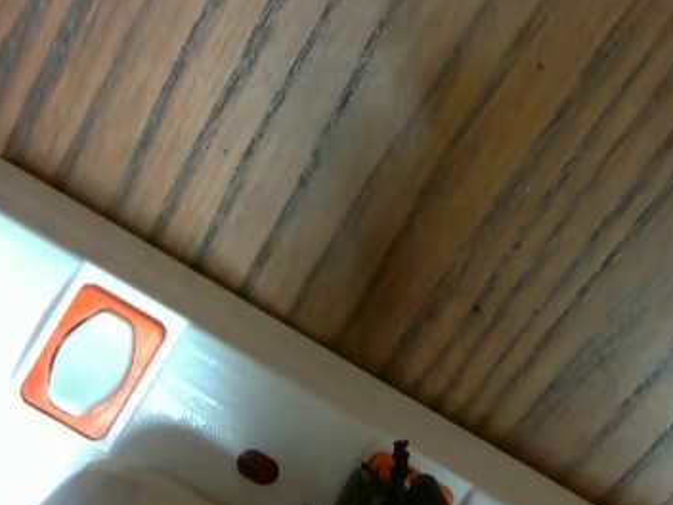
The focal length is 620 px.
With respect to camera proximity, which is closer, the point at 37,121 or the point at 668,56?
the point at 668,56

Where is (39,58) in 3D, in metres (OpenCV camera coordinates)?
(-0.053, -0.035, 0.118)

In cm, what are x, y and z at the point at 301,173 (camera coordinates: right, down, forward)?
(-0.6, -1.4, 11.3)

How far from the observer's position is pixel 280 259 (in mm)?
118

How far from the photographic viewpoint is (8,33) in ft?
0.386

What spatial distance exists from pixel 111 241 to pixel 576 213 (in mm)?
82

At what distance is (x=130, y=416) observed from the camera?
103 mm

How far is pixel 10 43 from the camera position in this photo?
0.118 meters

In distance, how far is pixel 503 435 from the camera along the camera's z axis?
0.118 m

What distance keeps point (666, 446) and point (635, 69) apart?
0.231 feet

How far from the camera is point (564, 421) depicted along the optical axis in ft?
0.376

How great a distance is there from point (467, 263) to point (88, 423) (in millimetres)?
69

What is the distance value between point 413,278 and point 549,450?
0.144ft

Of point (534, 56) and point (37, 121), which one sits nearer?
point (534, 56)

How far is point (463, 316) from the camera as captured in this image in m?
0.113

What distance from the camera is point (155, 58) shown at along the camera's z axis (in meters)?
0.113

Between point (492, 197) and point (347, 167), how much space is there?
0.026 meters

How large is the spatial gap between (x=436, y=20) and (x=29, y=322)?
8.2 centimetres

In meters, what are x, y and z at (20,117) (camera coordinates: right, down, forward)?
(-0.058, -0.025, 0.121)

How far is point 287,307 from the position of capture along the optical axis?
0.120 m
